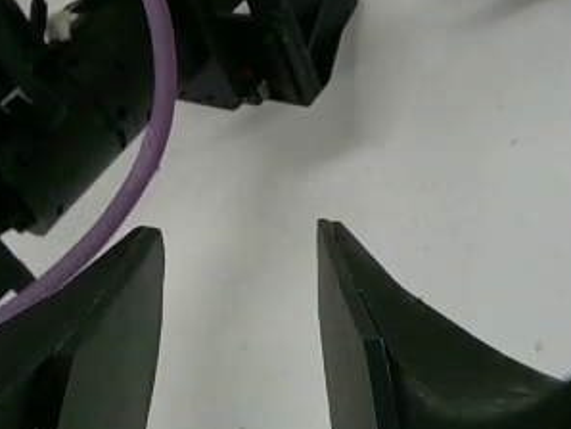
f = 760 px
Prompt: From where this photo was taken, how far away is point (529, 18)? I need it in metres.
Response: The range from the camera to point (529, 18) is 0.341 metres.

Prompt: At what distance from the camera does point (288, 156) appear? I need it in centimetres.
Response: Point (288, 156) is at a depth of 44.0 centimetres.

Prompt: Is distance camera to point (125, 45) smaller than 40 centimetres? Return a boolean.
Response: True

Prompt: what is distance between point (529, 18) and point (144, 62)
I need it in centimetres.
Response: The vector from point (529, 18) to point (144, 62) has a length of 17.5 centimetres.

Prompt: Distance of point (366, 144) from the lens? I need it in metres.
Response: The z-distance from the camera to point (366, 144) is 0.401 metres.

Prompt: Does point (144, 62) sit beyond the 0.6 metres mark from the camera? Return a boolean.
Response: False

